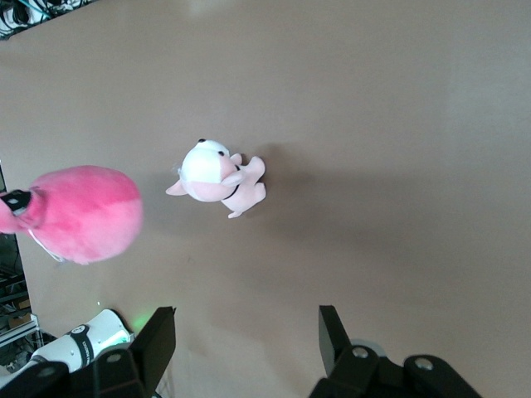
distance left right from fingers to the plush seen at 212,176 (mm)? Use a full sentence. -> The arm's lateral step to align the jaws with the plush seen at 212,176 is 81 mm to the left.
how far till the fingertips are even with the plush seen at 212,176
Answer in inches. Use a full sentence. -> The approach-axis offset between the TCP and the plush seen at 212,176 is 16.0 in.
